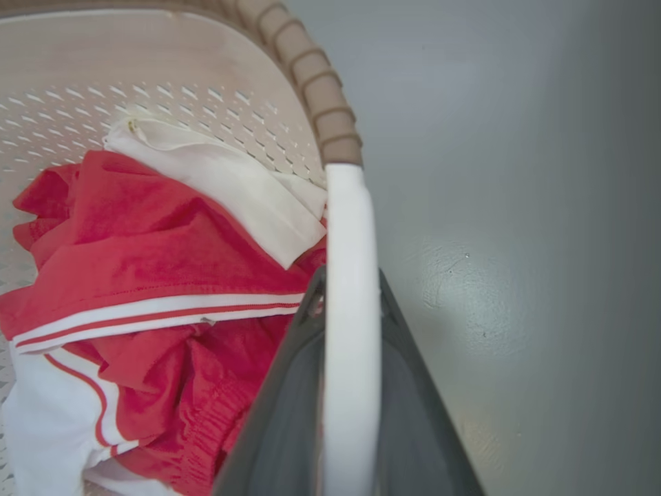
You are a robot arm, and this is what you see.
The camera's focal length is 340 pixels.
- the spot at (x=29, y=404) depth estimate: 179 mm
- distant one of the spot at (x=83, y=466), the spot at (x=2, y=150): The spot at (x=2, y=150)
- line length the spot at (x=2, y=150) to the spot at (x=83, y=466): 192 mm
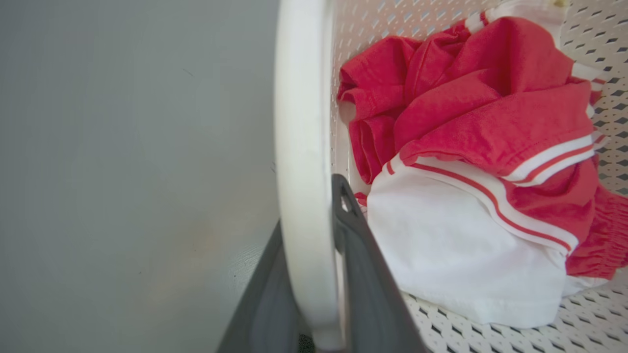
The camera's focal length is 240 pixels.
- the spot at (x=173, y=276) depth estimate: 246 mm
- line length the spot at (x=173, y=276) to the spot at (x=171, y=194): 87 mm
